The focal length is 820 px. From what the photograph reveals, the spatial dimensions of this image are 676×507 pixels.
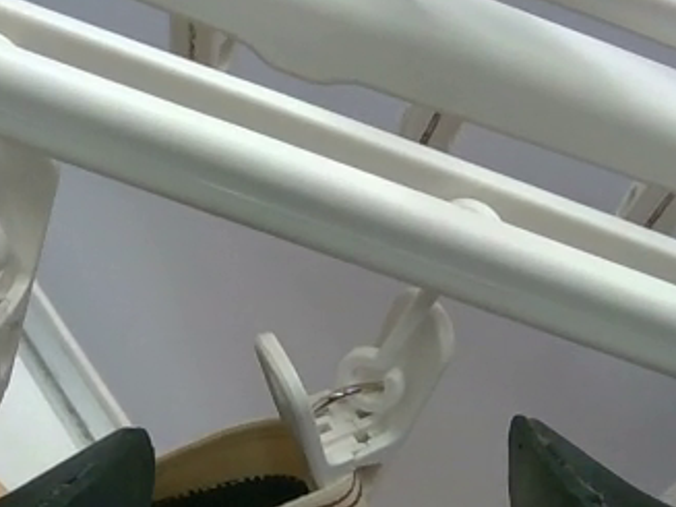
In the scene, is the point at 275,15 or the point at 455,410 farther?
the point at 455,410

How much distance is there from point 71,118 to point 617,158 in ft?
0.293

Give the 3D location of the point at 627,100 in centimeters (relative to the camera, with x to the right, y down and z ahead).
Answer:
(4.9, -2.6, 14.0)

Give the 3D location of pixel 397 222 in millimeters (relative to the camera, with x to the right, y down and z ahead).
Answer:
(8, -4, 114)

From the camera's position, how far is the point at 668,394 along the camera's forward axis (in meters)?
0.323

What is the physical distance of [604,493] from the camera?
10.1 centimetres

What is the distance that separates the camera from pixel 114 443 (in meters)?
0.129

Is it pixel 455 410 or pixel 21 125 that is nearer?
pixel 21 125

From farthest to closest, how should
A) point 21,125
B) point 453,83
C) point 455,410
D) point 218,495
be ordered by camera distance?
1. point 455,410
2. point 218,495
3. point 453,83
4. point 21,125

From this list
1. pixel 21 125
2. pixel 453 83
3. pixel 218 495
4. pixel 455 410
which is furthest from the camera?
pixel 455 410

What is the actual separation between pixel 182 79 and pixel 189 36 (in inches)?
1.49

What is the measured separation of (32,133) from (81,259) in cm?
57.1

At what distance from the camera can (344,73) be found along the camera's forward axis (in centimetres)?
14.5

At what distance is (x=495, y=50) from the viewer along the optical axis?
0.461 ft

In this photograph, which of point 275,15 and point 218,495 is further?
point 218,495

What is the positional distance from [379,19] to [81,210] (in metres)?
0.544

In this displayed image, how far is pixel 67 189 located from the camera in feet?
2.156

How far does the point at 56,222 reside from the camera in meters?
0.678

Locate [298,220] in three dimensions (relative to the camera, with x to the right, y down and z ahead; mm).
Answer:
(-5, -4, 114)

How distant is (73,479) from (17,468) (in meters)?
0.523

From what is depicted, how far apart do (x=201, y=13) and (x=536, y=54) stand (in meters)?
0.058

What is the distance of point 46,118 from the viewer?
111mm

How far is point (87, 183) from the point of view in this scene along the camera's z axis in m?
0.630
